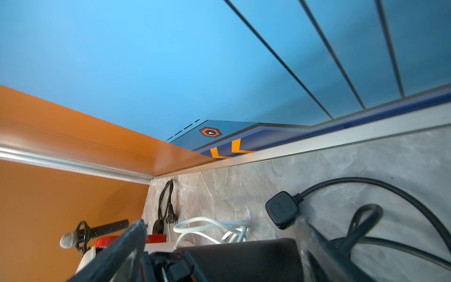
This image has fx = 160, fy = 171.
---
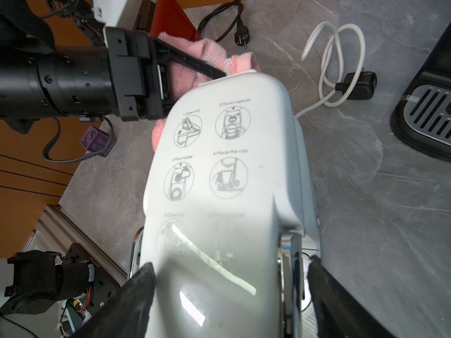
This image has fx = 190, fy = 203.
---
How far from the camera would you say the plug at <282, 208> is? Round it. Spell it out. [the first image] ten inches
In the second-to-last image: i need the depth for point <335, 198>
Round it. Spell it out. nine inches
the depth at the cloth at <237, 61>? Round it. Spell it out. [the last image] eight inches
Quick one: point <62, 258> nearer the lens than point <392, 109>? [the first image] nope
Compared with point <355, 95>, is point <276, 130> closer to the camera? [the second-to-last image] nope
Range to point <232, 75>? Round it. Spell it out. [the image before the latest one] eight inches
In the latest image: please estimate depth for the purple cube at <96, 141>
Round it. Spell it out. twenty-one inches
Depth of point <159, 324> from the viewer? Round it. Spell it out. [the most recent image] four inches
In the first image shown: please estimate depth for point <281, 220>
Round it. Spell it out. nine inches
